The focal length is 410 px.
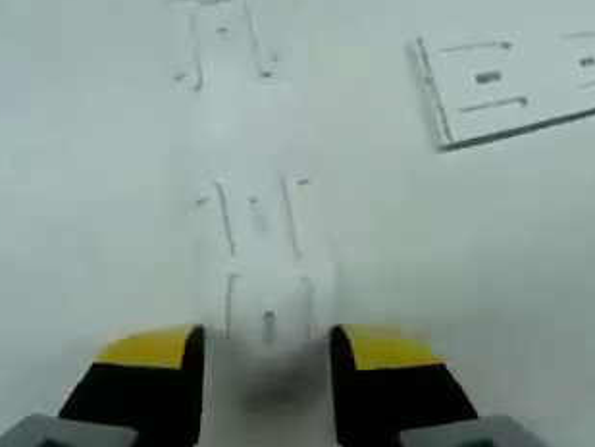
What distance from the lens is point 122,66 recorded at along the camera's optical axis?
0.405ft

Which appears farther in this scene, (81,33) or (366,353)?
(81,33)

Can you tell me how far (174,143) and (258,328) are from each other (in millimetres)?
65

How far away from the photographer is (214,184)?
0.125 metres

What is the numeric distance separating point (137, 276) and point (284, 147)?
0.063 m

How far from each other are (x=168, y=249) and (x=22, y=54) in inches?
3.81

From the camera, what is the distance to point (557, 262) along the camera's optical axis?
0.135m

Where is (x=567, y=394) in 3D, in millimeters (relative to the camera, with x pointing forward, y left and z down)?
(136, -116, 79)

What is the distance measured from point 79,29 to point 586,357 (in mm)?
245

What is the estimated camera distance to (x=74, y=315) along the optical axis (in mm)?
121

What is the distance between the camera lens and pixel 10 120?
0.120 metres

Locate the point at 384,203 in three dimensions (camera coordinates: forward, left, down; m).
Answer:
(0.129, -0.028, -0.006)

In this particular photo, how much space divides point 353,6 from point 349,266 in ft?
0.295

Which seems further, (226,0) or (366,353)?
(226,0)

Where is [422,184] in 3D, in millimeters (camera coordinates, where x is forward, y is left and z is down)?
(130, -42, -12)

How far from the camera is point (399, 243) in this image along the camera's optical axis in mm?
130

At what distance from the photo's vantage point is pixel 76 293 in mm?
122

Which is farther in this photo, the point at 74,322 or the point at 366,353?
the point at 74,322

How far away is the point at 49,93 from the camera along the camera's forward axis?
0.398 feet

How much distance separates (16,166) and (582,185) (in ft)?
0.717

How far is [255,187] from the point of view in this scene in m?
0.126
